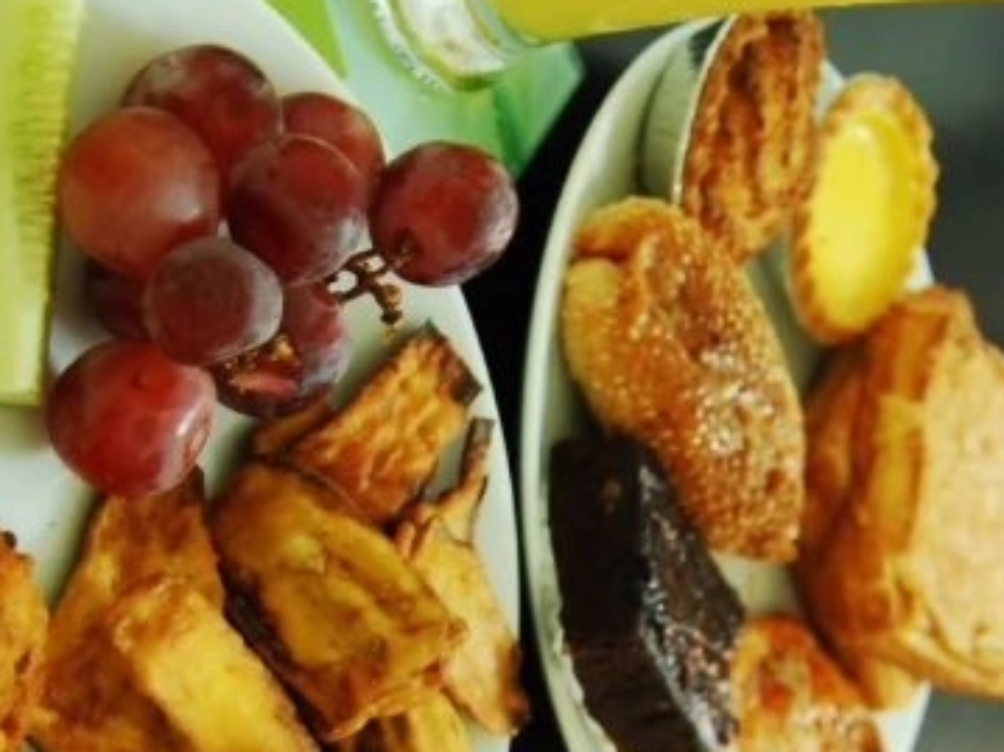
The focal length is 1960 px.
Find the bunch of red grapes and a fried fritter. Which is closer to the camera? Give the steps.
Bunch of red grapes: at (241, 252), depth ≈ 33.0 cm
Fried fritter: at (93, 672), depth ≈ 36.8 cm
Comparison: 33.0 < 36.8
Closer to the camera: bunch of red grapes
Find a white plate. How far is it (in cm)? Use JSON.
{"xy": [569, 417], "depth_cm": 45.7}
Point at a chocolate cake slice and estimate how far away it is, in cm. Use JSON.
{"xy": [641, 602], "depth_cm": 43.3}
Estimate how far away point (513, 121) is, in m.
0.46
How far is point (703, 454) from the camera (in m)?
0.46
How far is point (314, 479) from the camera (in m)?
0.39
